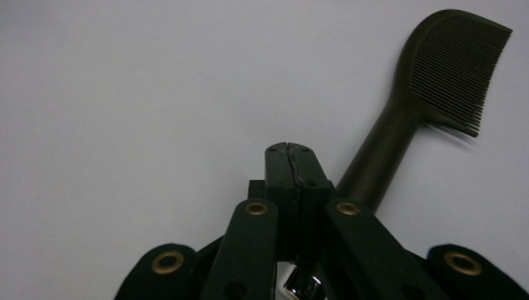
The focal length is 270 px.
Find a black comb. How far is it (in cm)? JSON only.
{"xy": [456, 41], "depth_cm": 16.7}
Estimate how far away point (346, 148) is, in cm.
14.0
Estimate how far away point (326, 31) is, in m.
0.184
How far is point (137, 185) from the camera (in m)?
0.131
